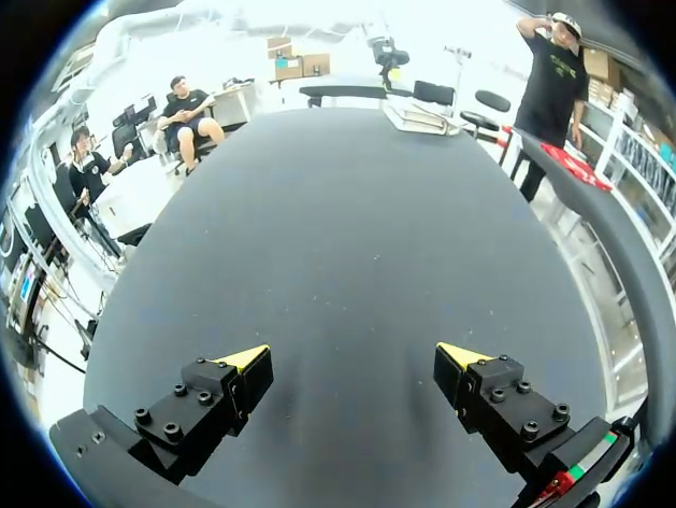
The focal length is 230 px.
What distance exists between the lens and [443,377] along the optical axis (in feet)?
0.301

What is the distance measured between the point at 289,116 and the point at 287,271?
1.952 feet

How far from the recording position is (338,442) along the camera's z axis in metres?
0.124

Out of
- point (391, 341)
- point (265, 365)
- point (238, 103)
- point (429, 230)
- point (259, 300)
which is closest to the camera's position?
point (265, 365)

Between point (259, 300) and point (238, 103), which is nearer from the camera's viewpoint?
point (259, 300)

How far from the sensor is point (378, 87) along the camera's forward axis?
3.607 ft

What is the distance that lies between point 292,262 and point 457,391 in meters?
0.193

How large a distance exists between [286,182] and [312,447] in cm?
33.4

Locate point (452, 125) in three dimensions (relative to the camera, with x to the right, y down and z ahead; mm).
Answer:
(315, -367, 507)

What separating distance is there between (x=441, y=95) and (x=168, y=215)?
1813 millimetres

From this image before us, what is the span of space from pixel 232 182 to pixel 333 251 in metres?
0.240

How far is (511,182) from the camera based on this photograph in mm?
368

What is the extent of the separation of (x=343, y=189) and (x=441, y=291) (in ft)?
0.635

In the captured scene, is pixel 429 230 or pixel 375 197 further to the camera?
pixel 375 197

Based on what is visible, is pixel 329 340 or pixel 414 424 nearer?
pixel 414 424

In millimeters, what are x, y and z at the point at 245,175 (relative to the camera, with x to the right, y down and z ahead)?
(-162, -137, 360)

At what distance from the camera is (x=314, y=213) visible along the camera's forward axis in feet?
0.929

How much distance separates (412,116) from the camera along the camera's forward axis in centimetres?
48.1

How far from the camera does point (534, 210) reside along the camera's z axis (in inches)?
60.86

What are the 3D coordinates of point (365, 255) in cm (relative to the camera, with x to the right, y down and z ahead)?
(2.9, 0.2, 23.7)

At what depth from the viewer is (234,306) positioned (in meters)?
0.200

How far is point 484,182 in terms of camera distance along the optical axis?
13.85 inches

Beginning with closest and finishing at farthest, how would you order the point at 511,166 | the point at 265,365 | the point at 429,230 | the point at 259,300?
the point at 265,365, the point at 259,300, the point at 429,230, the point at 511,166
